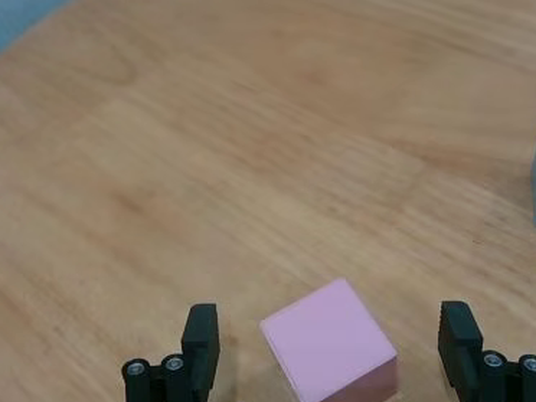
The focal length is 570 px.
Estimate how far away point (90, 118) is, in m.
0.297
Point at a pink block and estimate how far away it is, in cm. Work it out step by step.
Position in the image: (333, 352)
Endpoints: (289, 379), (380, 330)
Size in pixels = √((380 - 289)² + (379 - 330)²) = 103 px
Physical size ≈ 3.0 cm
Distance from the camera = focal length × physical size / size in pixels = 570 × 3.0 / 103 = 16.6 cm
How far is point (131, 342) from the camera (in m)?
0.206
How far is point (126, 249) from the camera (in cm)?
23.5
